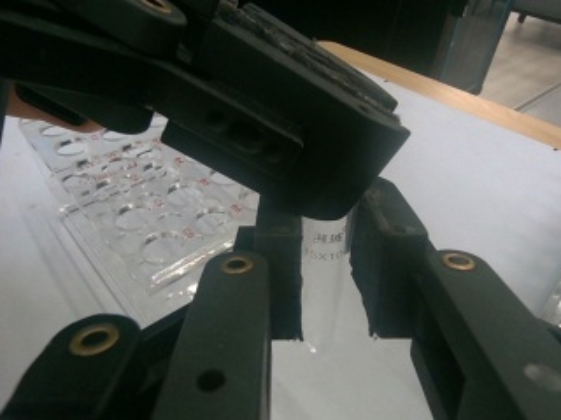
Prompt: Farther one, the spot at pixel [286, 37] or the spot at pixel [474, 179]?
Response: spot at pixel [474, 179]

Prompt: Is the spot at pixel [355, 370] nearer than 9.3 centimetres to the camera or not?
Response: no

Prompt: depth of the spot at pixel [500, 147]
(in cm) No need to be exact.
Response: 35

